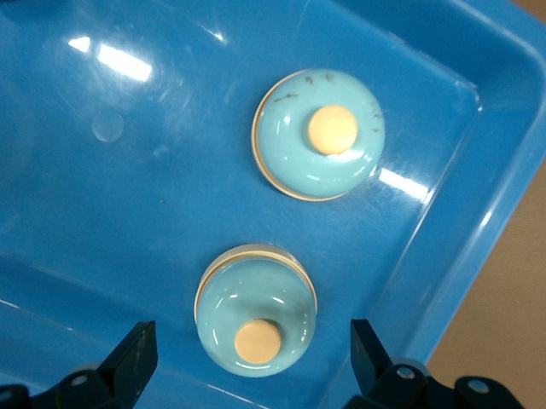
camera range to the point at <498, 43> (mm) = 150
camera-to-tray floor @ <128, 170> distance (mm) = 169
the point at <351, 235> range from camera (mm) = 182
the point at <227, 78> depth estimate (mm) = 167
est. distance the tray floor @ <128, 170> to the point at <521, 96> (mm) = 199
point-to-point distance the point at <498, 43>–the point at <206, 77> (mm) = 139
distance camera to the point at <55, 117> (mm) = 163
